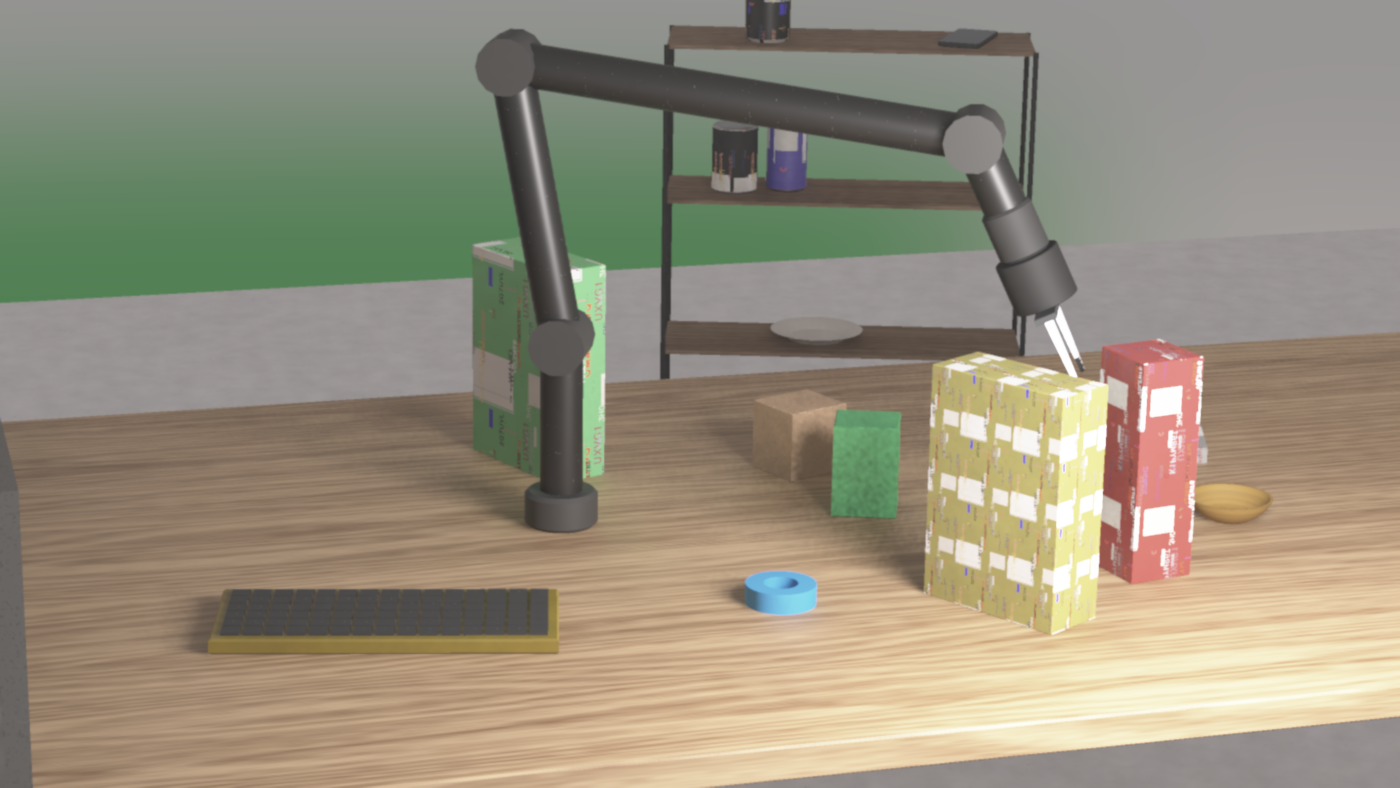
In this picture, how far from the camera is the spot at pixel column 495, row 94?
9.4 feet

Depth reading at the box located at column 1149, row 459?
9.2 feet

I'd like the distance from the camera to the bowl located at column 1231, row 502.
10.1 feet

